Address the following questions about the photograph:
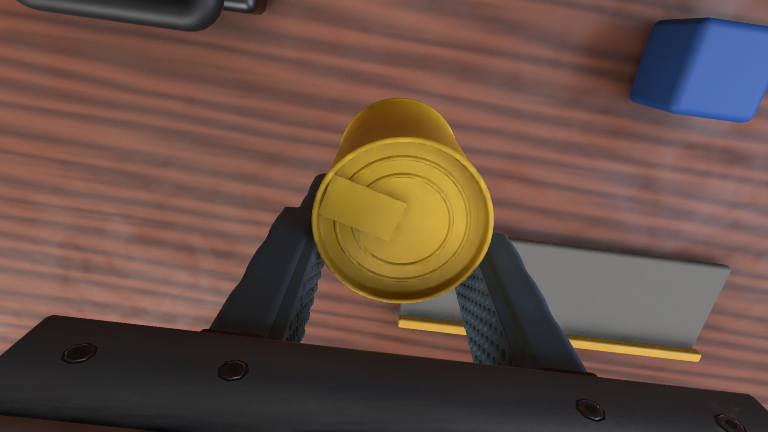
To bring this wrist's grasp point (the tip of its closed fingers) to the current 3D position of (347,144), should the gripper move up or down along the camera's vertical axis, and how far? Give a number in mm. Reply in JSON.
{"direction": "up", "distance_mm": 19}

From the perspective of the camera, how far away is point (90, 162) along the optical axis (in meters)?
0.31

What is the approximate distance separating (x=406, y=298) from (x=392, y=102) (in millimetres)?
88

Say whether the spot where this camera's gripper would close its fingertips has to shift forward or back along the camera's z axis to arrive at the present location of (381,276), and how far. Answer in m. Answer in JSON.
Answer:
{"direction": "back", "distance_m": 0.065}

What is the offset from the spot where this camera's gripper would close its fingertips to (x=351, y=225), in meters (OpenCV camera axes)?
(-0.014, 0.008, -0.073)

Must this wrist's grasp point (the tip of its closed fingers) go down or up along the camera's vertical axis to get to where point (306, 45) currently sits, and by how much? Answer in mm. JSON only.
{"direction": "up", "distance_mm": 104}

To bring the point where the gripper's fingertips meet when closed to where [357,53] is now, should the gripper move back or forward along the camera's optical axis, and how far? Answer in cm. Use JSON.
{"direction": "forward", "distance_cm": 7.1}

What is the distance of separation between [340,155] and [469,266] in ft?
0.18

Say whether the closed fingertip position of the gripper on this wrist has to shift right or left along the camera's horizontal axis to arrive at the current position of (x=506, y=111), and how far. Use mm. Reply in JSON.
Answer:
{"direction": "right", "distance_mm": 78}

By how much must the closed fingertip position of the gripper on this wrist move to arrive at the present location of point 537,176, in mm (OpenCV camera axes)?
(105, -23, 101)

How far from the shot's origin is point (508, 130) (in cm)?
29.7

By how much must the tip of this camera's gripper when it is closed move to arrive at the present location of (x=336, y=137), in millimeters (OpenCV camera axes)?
(-36, -49, 92)

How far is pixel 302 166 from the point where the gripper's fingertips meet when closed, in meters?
0.12

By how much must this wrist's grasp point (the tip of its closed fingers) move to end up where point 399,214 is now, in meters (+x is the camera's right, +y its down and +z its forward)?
(0.001, 0.004, -0.075)

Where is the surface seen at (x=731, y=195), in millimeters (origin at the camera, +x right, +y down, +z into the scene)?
(249, -15, 313)

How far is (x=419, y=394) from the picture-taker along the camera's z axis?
0.07m

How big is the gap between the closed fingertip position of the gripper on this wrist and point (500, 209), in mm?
138

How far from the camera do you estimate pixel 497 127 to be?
29.6cm

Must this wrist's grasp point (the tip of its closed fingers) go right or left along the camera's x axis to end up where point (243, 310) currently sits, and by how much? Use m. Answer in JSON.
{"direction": "left", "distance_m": 0.036}

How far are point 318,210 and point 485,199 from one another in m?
0.05
